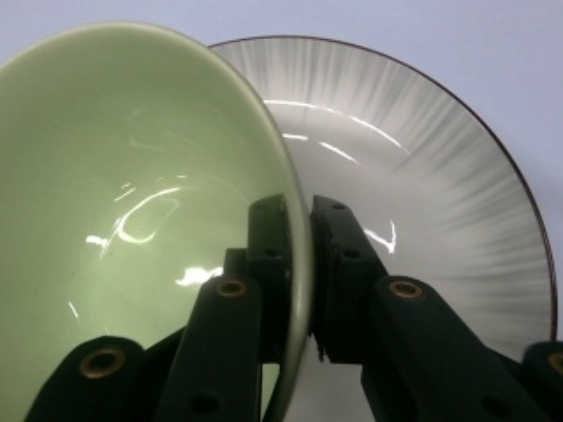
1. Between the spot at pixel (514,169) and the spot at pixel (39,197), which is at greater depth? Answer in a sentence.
My answer is the spot at pixel (39,197).
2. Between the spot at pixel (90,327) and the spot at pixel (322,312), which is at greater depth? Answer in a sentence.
My answer is the spot at pixel (90,327).
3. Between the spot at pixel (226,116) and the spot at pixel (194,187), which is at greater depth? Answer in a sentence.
My answer is the spot at pixel (194,187).
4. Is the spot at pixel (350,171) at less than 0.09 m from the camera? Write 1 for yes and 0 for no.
0
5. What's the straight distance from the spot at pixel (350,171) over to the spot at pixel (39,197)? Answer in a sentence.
It comes to 0.13 m.
